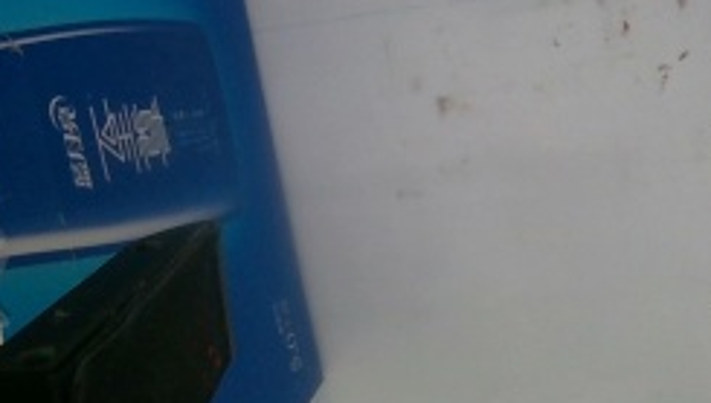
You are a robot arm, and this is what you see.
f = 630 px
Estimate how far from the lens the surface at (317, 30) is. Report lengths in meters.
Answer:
Depth: 0.269 m.
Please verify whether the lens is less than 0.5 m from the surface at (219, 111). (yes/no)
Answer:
yes
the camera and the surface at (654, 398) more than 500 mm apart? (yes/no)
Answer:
no
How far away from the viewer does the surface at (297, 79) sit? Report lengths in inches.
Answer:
Looks like 10.8 in.
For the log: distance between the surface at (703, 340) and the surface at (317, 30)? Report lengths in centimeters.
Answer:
About 21.4 cm.
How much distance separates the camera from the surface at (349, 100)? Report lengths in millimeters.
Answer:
That's 271 mm.
